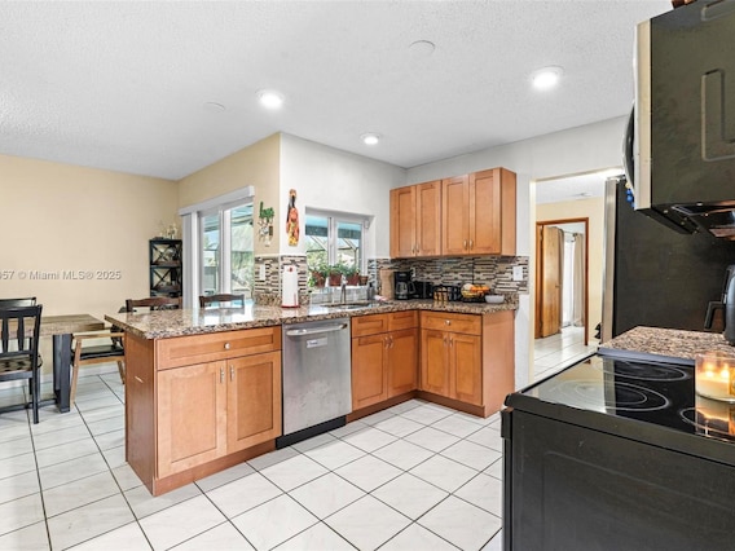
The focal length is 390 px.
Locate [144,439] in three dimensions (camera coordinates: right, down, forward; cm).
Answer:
(-127, 93, 223)

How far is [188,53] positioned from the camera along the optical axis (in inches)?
86.2

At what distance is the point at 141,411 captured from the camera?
7.41ft

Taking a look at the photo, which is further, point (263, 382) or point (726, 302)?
point (263, 382)

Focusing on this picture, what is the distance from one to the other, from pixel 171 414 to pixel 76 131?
276cm

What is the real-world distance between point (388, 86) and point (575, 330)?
7125mm

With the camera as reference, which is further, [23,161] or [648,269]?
[23,161]

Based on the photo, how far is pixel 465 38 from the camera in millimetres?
2070

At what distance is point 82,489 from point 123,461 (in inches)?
13.4

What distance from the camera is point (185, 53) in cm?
219

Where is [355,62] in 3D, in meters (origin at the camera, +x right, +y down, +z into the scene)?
(-0.07, -1.26, 2.31)

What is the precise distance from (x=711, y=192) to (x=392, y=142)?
320cm

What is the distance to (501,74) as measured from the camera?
2.45 m

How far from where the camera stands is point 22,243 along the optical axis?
13.8 feet

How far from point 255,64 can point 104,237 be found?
358 centimetres

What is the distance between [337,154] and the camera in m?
3.91

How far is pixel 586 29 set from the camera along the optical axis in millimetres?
2000

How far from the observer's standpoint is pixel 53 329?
3.27 metres

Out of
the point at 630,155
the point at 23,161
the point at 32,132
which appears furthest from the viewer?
the point at 23,161

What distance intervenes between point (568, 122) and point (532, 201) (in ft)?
2.38

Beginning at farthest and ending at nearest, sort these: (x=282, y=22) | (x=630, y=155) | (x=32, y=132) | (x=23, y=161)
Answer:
(x=23, y=161) > (x=32, y=132) > (x=282, y=22) > (x=630, y=155)

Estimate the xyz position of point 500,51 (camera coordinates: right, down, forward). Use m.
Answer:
(0.74, -1.26, 2.19)

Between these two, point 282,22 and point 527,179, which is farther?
point 527,179
